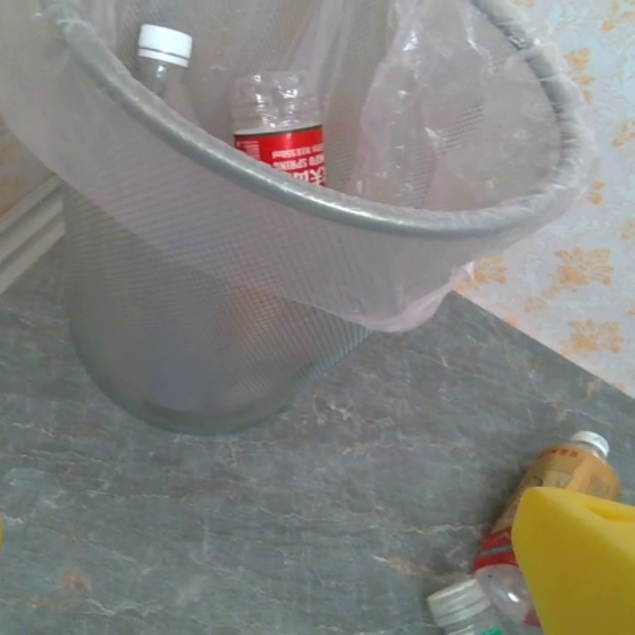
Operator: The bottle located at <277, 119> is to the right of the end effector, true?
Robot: yes
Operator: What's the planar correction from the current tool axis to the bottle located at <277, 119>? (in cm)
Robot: 1.3 centimeters right, then 4.0 centimeters up
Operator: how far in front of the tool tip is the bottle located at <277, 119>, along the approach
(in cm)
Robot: 31.1 centimeters
